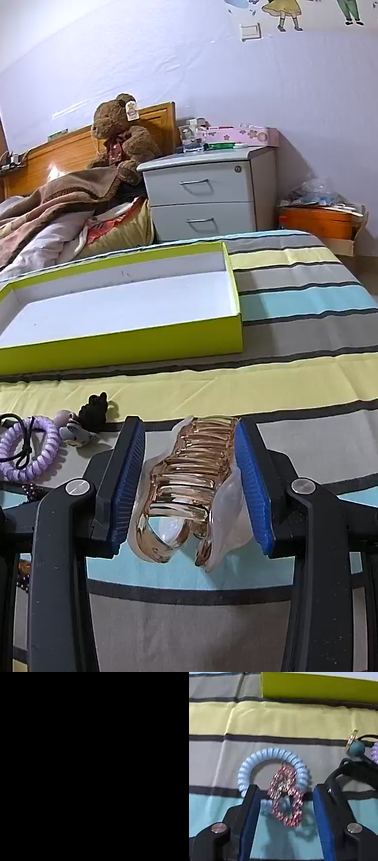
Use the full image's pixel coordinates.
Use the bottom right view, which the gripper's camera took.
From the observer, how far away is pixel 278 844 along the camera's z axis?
0.129m

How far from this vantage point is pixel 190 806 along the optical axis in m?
0.139

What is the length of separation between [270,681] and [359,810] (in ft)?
0.466

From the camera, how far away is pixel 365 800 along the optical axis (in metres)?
0.146

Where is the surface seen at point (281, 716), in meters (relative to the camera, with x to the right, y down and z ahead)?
(-0.002, -0.047, 0.187)

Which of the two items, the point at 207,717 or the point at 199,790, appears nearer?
the point at 199,790

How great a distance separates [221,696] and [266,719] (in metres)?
0.062

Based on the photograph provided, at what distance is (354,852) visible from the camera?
68 millimetres

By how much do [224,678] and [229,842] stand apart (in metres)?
0.204

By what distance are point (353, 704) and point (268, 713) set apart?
0.307 feet

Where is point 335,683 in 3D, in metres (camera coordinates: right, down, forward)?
(0.051, -0.081, 0.179)

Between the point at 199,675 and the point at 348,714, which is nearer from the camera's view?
the point at 348,714

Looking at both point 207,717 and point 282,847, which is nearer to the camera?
point 282,847

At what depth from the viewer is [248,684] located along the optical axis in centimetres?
21.1

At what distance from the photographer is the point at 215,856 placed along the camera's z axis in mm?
62

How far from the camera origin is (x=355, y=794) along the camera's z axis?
149mm

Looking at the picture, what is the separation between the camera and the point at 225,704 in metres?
0.194
